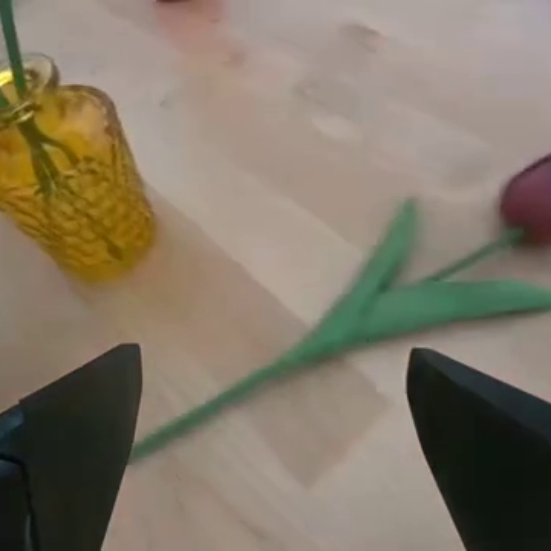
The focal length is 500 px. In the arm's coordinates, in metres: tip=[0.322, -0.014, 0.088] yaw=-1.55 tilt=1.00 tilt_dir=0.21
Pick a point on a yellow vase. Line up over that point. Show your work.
Yellow vase: pixel (51, 167)
Going straight down, the gripper lands at: (335, 471)
Gap right in the picture ≈ -0.095 m
Gap up in the picture ≈ 0.109 m
Picture right, in the arm's axes = (cos(yaw), sin(yaw)) = (cos(-1.55), sin(-1.55)) = (0.021, -1.000)
Picture up, in the arm's axes = (-sin(yaw), cos(yaw)) = (1.000, 0.021)
Move = gap right × picture right + gap up × picture up = -0.095 × (0.021, -1.000) + 0.109 × (1.000, 0.021) = (0.107, 0.097) m
New position = tip + move = (0.322, -0.014) + (0.107, 0.097) = (0.429, 0.083) m
Length of the move = √(0.107² + 0.097²) = 0.144 m
Lined up before moving (within 0.02 m)? 0.144 ≥ 0.02, so no
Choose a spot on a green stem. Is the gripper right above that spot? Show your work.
Green stem: pixel (507, 239)
Going straight down, the gripper lands at: (335, 471)
Gap right in the picture ≈ 0.089 m
Gap up in the picture ≈ 0.095 m
Picture right, in the arm's axes = (cos(yaw), sin(yaw)) = (cos(-1.55), sin(-1.55)) = (0.021, -1.000)
Picture up, in the arm's axes = (-sin(yaw), cos(yaw)) = (1.000, 0.021)
Move = gap right × picture right + gap up × picture up = 0.089 × (0.021, -1.000) + 0.095 × (1.000, 0.021) = (0.097, -0.087) m
New position = tip + move = (0.322, -0.014) + (0.097, -0.087) = (0.419, -0.101) m
Length of the move = √(0.097² + (-0.087)²) = 0.130 m
Lined up (within 0.02 m)? 0.130 ≥ 0.02, so no
